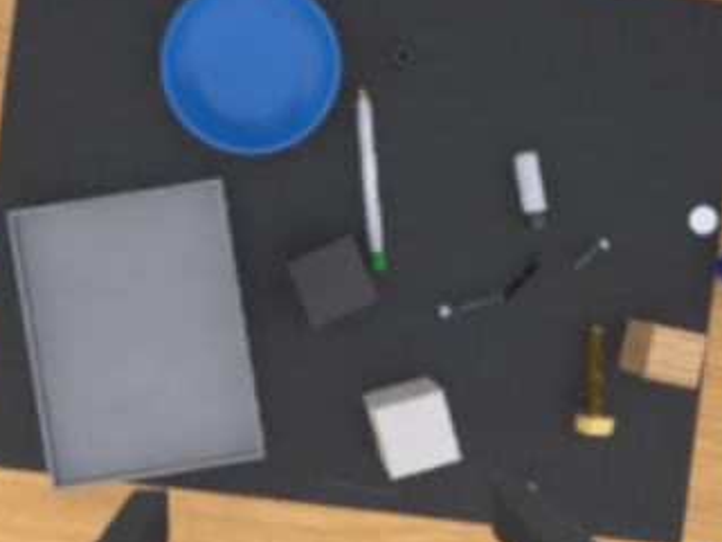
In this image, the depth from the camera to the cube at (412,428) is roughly 0.464 m.
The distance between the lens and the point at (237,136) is 0.471 m.
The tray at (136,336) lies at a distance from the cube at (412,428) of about 0.195 m.
